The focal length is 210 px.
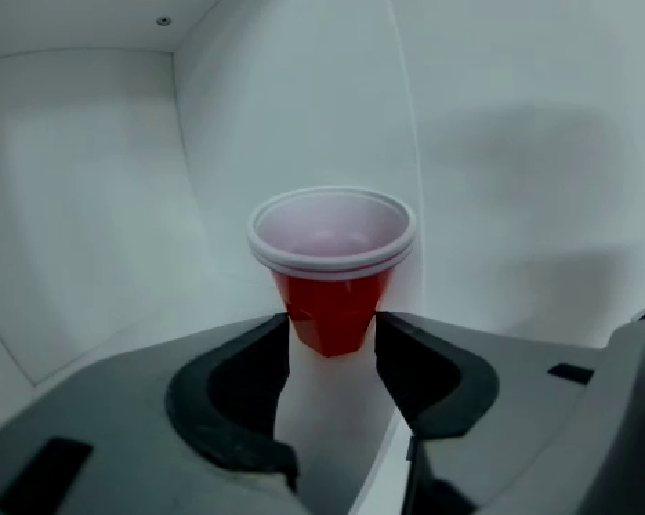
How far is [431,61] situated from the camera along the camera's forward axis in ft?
0.847

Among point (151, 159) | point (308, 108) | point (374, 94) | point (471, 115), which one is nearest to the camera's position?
point (374, 94)

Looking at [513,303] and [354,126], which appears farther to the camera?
[513,303]

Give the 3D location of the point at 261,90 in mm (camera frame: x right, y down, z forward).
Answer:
(-49, -125, 125)

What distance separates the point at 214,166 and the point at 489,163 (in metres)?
0.461

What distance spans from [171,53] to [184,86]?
46mm

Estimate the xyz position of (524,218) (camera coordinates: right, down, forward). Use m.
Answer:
(0.413, -0.060, 0.316)

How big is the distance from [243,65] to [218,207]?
0.458ft

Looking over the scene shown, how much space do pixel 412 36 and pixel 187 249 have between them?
0.537 m

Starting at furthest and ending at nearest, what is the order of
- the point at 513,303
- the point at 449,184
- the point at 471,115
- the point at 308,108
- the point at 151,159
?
the point at 513,303, the point at 449,184, the point at 471,115, the point at 151,159, the point at 308,108

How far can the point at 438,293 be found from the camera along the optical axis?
50.0 centimetres

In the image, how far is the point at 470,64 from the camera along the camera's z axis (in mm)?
226

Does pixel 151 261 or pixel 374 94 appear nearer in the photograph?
pixel 374 94

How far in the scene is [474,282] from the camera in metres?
0.438

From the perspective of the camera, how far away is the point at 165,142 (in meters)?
0.169

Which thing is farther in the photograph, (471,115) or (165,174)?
(471,115)

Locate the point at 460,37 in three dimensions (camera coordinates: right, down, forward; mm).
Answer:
(259, -398, 205)

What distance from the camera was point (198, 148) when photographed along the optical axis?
187mm

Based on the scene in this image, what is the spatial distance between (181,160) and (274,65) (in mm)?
148

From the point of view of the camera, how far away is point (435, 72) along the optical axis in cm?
26.7

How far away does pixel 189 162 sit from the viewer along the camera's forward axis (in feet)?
0.656

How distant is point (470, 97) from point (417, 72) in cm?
11.6

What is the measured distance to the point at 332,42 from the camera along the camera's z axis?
0.282ft
